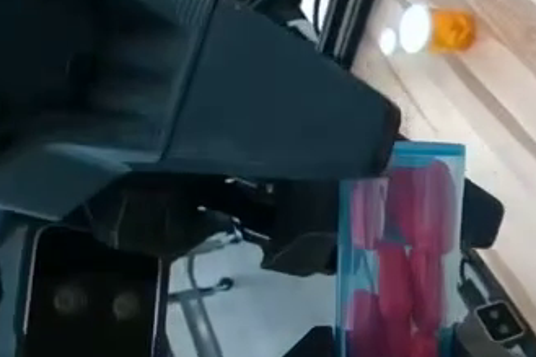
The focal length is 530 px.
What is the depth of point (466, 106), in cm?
57.3
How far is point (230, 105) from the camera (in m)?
0.084
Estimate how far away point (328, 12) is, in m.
0.742
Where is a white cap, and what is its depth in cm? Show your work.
Pixel: (416, 20)
Endpoints: (415, 5), (415, 51)
Size in the image = 51 - 5 = 46 px
Real size: about 4.4 cm
Distance = focal length * real size / size in the image = 530 * 4.4 / 46 = 50.7 cm
